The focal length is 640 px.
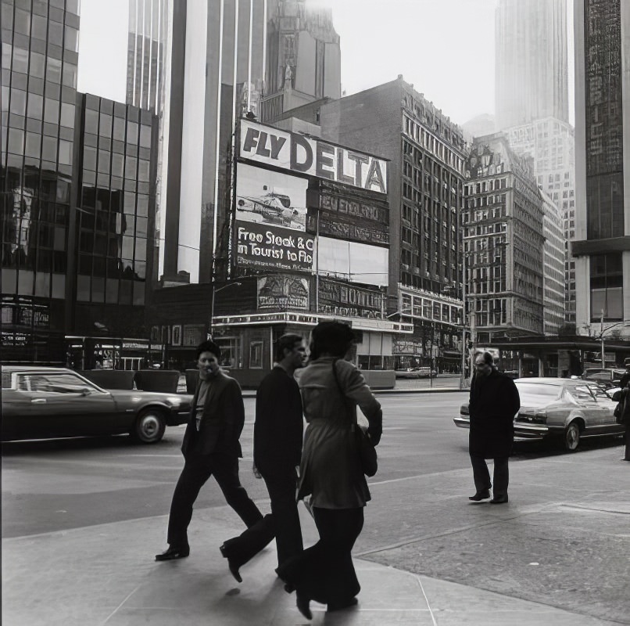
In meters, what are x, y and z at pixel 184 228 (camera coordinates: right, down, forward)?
(-1.38, -0.89, 6.82)

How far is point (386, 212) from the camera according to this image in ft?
172

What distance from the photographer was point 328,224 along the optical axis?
2237 inches

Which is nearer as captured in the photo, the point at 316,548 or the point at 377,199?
the point at 316,548

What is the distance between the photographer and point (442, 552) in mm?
4746

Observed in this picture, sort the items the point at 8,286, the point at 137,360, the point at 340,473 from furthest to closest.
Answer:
the point at 137,360
the point at 8,286
the point at 340,473

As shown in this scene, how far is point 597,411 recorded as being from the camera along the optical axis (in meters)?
12.5

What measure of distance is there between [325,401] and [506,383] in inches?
158

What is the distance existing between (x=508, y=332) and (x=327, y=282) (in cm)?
1584

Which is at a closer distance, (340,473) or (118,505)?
(340,473)

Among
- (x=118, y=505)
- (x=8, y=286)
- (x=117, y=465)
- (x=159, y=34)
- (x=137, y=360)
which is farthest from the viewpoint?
(x=137, y=360)

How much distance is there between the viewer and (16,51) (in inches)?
235

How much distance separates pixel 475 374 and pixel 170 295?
454cm

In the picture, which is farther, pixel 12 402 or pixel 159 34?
pixel 12 402

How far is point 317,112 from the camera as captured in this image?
14070mm

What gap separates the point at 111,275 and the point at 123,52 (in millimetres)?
44322

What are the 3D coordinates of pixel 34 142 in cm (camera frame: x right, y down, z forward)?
(-607, -370, 1396)

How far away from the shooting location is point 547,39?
6.24 m

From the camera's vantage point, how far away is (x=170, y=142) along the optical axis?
245 inches

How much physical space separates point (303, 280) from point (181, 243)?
128 feet

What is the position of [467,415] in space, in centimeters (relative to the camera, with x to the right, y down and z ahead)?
(304, 205, 1288)

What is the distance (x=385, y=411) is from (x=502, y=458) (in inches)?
506

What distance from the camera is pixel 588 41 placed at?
9297mm
